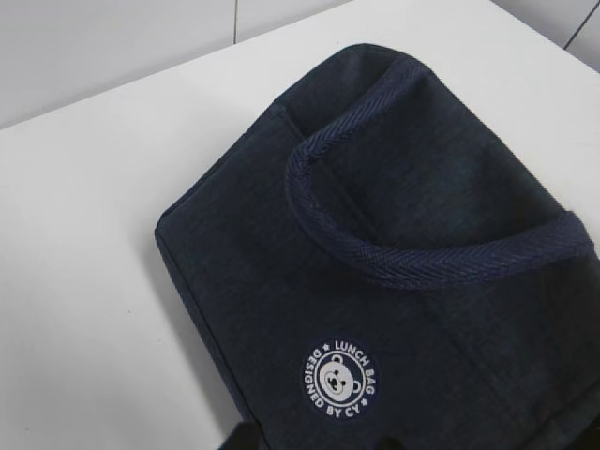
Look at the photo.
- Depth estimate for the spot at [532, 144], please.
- 15.6 in
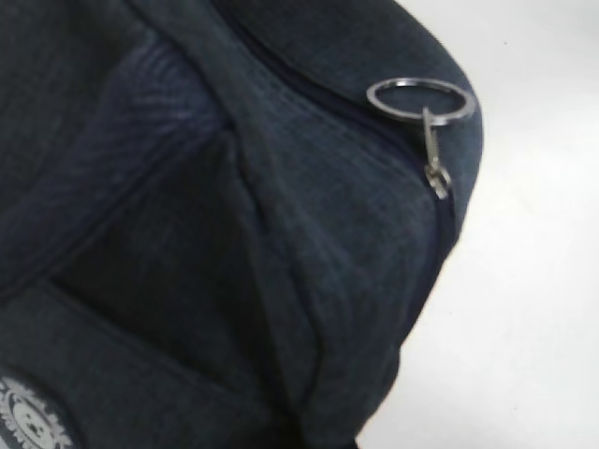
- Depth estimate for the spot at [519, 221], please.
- 11.9 in
